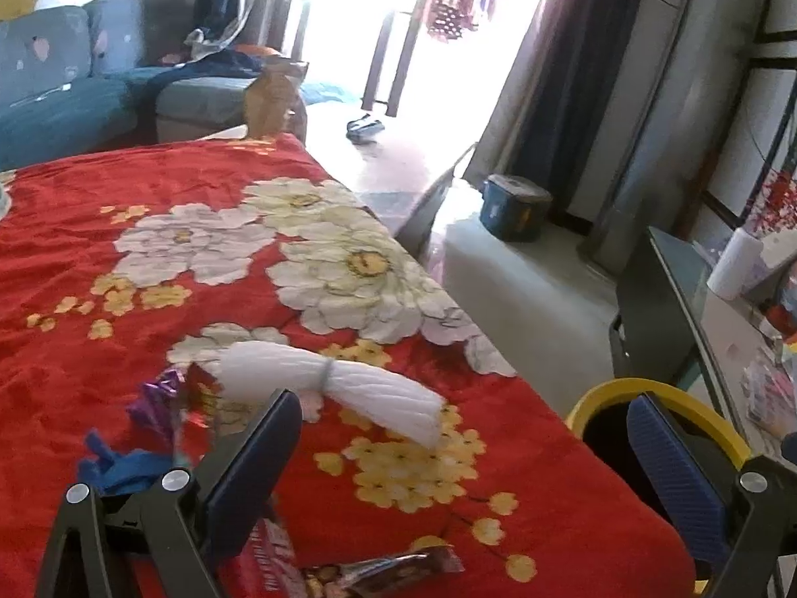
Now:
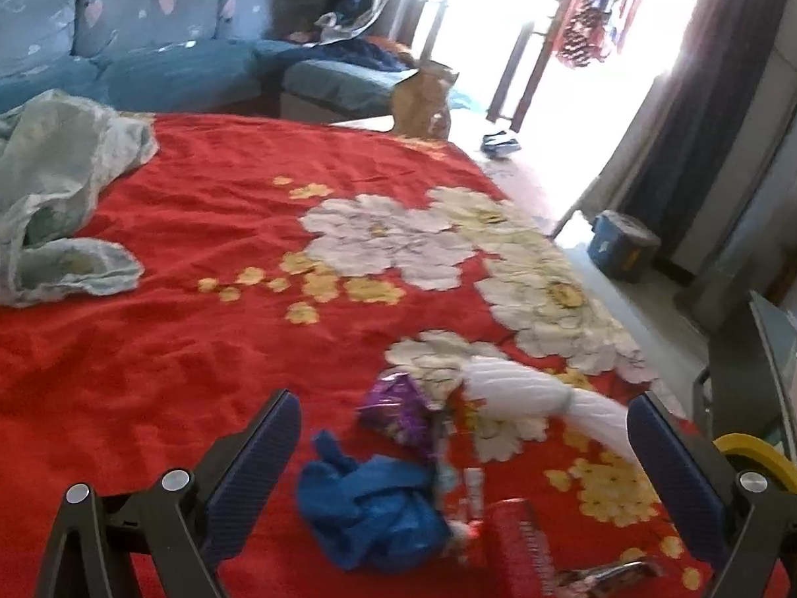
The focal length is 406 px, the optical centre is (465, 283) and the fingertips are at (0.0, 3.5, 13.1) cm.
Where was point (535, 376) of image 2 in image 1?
[288, 353]
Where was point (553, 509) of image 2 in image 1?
[318, 496]
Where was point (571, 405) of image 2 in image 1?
[328, 380]
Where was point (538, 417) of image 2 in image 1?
[298, 397]
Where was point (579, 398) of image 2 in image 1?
[337, 371]
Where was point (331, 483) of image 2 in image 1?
[94, 477]
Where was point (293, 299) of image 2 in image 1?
[95, 317]
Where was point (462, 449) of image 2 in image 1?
[197, 436]
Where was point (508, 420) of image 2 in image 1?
[267, 403]
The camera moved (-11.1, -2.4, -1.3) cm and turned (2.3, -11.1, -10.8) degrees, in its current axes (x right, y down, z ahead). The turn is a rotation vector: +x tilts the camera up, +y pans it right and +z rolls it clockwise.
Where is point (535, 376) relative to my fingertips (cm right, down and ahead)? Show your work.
Match in image 1: (288, 353)
Lens distortion: too large to triangulate
Estimated depth: about 24.5 cm
Right of the camera: about 4.4 cm
Down from the camera: about 5.8 cm
From the fingertips = (right, down, depth) - fingertips = (4.4, 5.8, 24.5) - (0.0, 3.5, 13.1) = (4.4, 2.3, 11.4) cm
Is that point where the fingertips would close? no
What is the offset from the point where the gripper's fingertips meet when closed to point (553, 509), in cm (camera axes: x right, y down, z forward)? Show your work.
Match in image 1: (318, 496)
Lens distortion: too large to triangulate
Estimated depth: about 20.3 cm
Right of the camera: about 5.1 cm
Down from the camera: about 13.0 cm
From the fingertips = (right, down, depth) - fingertips = (5.1, 13.0, 20.3) - (0.0, 3.5, 13.1) = (5.1, 9.5, 7.2) cm
Is that point where the fingertips would close? no
